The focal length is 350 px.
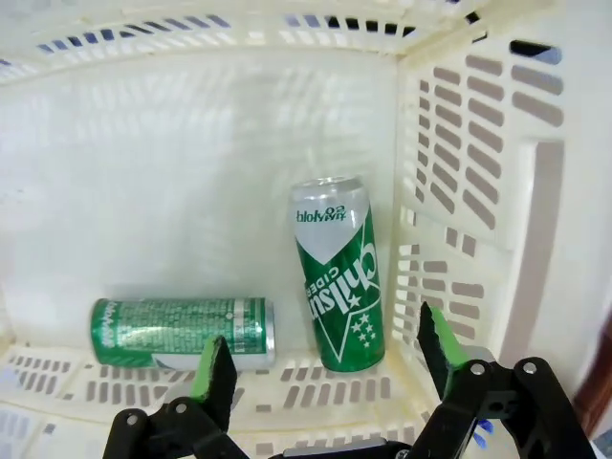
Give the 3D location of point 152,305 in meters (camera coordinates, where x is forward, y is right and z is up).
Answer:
(0.235, -0.114, -0.052)

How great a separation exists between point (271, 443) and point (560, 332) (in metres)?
0.17

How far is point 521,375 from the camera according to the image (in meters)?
0.08

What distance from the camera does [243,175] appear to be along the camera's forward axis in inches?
9.39

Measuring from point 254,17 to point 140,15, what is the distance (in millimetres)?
61

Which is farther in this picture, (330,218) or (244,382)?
(244,382)

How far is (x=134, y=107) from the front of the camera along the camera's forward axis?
215mm

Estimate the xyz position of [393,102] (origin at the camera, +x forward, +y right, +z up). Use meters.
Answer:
(0.237, 0.064, 0.098)

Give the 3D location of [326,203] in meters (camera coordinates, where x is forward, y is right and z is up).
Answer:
(0.206, 0.012, 0.019)

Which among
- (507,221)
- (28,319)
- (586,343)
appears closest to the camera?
(586,343)

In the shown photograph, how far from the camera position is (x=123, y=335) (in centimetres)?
21.2

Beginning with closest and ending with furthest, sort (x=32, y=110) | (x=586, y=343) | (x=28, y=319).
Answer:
(x=586, y=343)
(x=32, y=110)
(x=28, y=319)

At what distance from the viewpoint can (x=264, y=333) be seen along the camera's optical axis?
227mm

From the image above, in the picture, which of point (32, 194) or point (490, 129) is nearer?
point (490, 129)

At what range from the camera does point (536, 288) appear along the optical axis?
11.4cm

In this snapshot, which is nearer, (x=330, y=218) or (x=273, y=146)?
(x=330, y=218)

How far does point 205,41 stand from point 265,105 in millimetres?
62

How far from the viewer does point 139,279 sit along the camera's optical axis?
0.807ft

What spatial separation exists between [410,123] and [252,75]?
0.12m

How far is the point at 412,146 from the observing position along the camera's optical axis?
0.745ft

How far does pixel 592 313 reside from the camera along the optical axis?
8.1cm

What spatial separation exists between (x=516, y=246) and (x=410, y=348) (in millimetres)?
138

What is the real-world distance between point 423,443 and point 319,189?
0.16 meters
